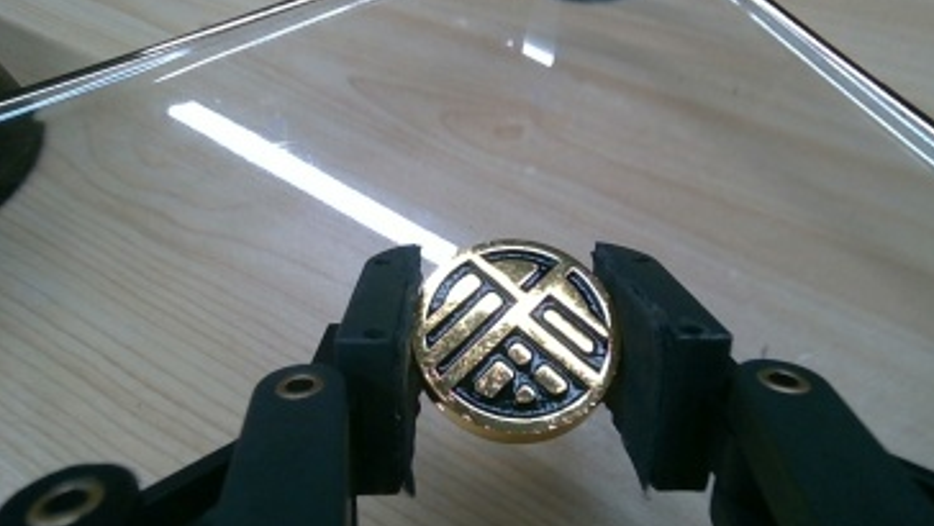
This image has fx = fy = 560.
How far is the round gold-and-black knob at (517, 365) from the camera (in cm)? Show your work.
True span ≈ 3.2 cm
Endpoints: (517, 242), (517, 442)
Apparent span = 442 − 242 = 200 px
Depth = focal length × true span / apparent span = 560 × 3.2 / 200 = 9.0 cm
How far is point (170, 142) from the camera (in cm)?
18.7
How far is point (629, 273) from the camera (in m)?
0.088
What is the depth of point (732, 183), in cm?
16.5
